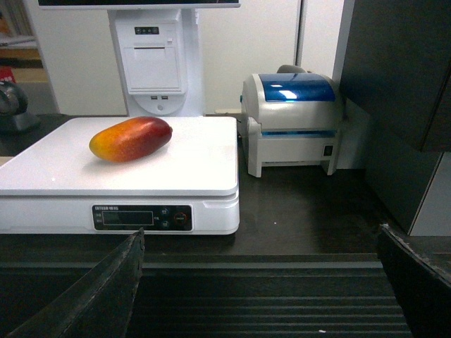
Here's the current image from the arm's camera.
What's the camera's distance to the mango in cm? Answer: That's 40.3 cm.
Compute the lateral displacement of the mango from the center of the fingertips. Use cm. Answer: Maybe 15.5 cm to the left.
How far left or right of the fingertips is the scale seen at (60, 198) in cm? Answer: Best guess: 23.5 cm to the left.
How much more must the gripper move forward for its fingers to be level with the scale seen at (60, 198) in cm? Answer: 22.7 cm along the approach axis.
